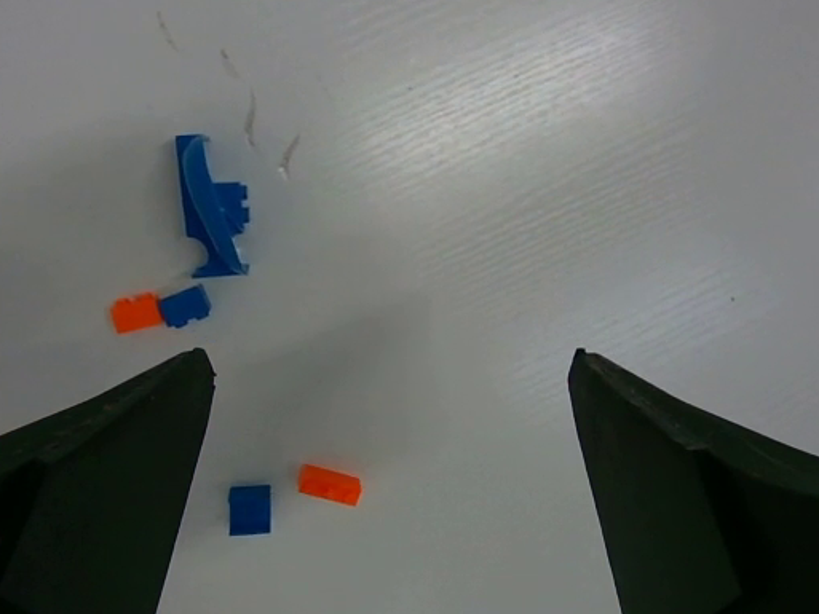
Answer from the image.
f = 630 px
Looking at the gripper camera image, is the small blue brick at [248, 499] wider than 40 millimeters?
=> No.
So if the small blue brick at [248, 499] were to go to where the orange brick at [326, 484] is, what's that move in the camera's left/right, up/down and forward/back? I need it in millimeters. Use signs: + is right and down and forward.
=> 30, -5, 3
